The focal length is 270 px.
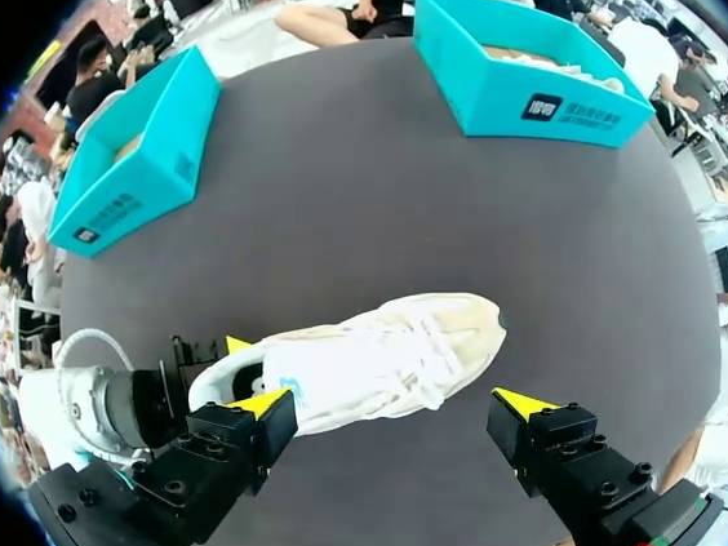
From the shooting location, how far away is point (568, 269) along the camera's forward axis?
0.905 ft

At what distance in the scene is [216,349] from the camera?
9.15 inches

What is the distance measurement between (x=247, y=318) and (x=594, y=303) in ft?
1.45

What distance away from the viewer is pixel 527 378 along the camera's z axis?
25.1cm

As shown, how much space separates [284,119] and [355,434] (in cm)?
44.9

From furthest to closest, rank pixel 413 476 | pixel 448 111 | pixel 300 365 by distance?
pixel 448 111 > pixel 413 476 > pixel 300 365

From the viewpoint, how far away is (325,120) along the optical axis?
1.185 ft

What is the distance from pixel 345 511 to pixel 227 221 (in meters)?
0.40

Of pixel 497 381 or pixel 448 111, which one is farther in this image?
pixel 448 111

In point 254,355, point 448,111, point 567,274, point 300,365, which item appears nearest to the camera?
point 300,365

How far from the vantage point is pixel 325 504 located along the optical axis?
0.24 meters

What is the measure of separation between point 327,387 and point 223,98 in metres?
0.56

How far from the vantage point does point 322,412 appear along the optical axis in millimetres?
171

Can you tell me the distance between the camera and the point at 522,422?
0.07 metres

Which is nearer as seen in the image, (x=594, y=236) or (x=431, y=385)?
(x=431, y=385)

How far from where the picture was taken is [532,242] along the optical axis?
289mm

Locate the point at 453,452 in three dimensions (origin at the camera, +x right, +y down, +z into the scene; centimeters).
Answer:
(9.5, 19.7, 24.0)

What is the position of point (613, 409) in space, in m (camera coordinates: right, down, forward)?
(0.342, 0.185, 0.218)

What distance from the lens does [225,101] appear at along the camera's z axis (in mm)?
409

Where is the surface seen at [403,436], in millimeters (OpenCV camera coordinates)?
(39, 175, 251)

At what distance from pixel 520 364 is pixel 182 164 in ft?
1.73

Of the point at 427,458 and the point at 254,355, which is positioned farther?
the point at 427,458

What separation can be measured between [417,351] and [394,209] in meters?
0.18
